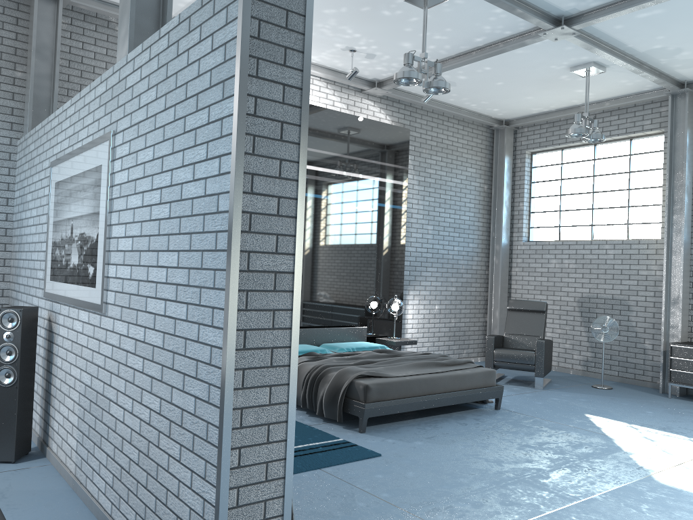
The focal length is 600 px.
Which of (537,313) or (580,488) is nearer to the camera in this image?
(580,488)

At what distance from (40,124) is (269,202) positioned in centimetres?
359

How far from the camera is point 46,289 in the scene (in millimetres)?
4412

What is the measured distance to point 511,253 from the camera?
9989 millimetres

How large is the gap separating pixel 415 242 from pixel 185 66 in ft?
21.9

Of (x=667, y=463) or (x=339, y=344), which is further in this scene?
(x=339, y=344)

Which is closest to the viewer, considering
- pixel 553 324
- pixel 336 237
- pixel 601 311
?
pixel 336 237

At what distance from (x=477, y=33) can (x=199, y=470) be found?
5609 millimetres

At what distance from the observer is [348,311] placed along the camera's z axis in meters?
8.06

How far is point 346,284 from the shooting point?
802 cm

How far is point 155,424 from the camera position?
8.74 feet

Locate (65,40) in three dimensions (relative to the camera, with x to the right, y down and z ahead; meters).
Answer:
(-2.80, -2.19, 5.99)

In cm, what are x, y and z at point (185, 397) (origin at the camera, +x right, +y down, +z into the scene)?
(-65, 56, 243)

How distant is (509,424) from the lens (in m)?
5.74

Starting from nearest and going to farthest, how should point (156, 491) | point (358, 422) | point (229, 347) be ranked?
1. point (229, 347)
2. point (156, 491)
3. point (358, 422)

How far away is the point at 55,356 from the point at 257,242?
8.72ft

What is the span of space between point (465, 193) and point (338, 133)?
2770 mm

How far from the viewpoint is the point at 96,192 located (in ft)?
11.5

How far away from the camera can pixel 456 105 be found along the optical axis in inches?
361

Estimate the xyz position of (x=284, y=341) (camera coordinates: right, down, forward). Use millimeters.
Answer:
(-238, 314, 2311)

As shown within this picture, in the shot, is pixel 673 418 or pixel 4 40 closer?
pixel 4 40

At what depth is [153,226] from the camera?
9.18 feet

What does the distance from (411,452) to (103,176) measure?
119 inches
